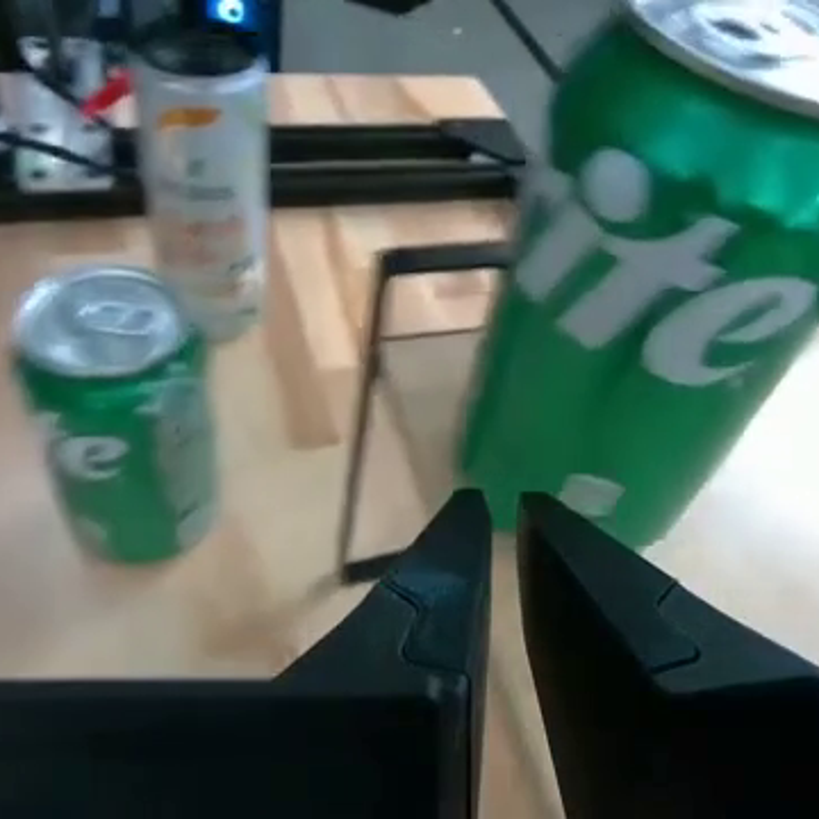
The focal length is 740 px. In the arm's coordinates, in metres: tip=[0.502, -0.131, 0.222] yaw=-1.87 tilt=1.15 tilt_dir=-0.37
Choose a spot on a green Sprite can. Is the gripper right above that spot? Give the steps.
Green Sprite can: at (738, 110)
Going straight down, the gripper lands: below the picture
Error right in the picture ≈ 0.025 m
Error up in the picture ≈ 0.047 m
Picture right, in the arm's axes = (cos(yaw), sin(yaw)) = (cos(-1.87), sin(-1.87)) = (-0.295, -0.956)
Picture up, in the arm's axes = (-sin(yaw), cos(yaw)) = (0.956, -0.295)
Move = error right · picture right + error up · picture up = 0.025 · (-0.295, -0.956) + 0.047 · (0.956, -0.295) = (0.038, -0.038) m
Goal = tip + move = (0.502, -0.131) + (0.038, -0.038) = (0.540, -0.169) m
Distance to move = √(0.038² + (-0.038)²) = 0.054 m
Lined up (within 0.02 m)? 0.054 ≥ 0.02, so no
